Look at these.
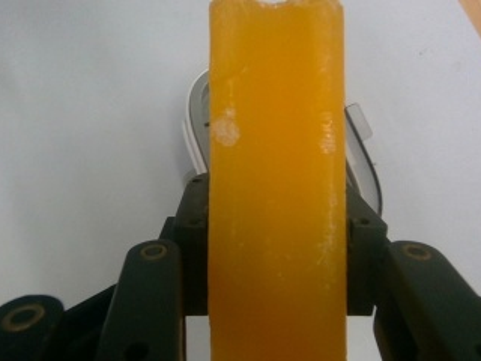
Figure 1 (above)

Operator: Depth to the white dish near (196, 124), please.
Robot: 0.174 m.
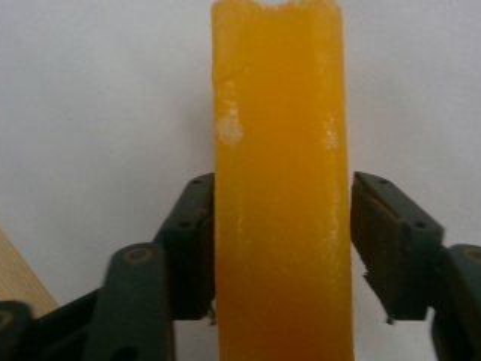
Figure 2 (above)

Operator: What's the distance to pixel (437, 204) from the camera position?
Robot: 0.130 m.
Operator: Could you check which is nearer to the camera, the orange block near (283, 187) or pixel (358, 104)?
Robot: The orange block near (283, 187).
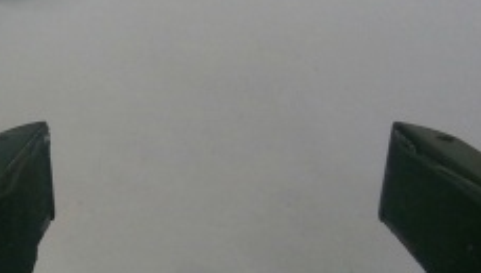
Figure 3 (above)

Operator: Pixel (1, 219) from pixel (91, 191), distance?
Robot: 0.116 m.
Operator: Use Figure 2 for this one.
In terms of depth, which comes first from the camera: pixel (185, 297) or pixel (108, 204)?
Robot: Pixel (185, 297).
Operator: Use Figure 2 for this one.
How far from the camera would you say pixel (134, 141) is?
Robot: 0.137 m.
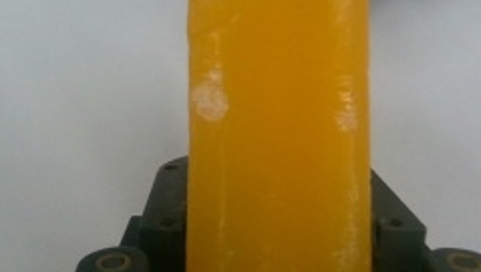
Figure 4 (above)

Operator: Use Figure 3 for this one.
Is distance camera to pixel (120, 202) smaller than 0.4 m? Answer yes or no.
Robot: Yes.
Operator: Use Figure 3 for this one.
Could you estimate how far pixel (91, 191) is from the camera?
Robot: 0.182 m.
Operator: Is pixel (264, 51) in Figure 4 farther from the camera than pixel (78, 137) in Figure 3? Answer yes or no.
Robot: No.
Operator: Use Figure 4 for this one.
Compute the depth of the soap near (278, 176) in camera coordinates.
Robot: 0.071 m.
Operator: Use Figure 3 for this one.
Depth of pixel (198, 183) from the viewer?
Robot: 0.186 m.
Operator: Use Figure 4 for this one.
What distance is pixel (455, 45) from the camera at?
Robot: 0.221 m.
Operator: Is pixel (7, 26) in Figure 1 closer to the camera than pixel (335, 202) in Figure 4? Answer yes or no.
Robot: No.
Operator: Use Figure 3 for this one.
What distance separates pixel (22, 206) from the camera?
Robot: 0.075 m.
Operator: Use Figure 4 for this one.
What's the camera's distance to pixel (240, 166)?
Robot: 0.071 m.
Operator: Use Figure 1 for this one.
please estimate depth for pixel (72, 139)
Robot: 0.221 m.
